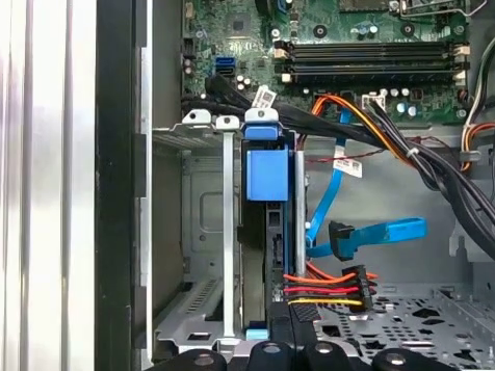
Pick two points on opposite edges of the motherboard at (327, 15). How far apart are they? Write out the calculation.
Real size ≈ 24.3 cm
Edges: (183, 13), (467, 18)
Apparent size = sqrt((467 - 183)^2 + (18 - 13)^2) = 284 px
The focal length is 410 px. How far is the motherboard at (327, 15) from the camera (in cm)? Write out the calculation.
Depth = focal length * real size / apparent size = 410 * 24.3 / 284 = 35.1 cm
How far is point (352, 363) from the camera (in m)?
0.112
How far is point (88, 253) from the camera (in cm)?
38.0
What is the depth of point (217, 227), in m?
0.370
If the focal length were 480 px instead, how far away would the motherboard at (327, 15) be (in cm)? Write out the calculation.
Depth = focal length * real size / apparent size = 480 * 24.3 / 284 = 41.1 cm
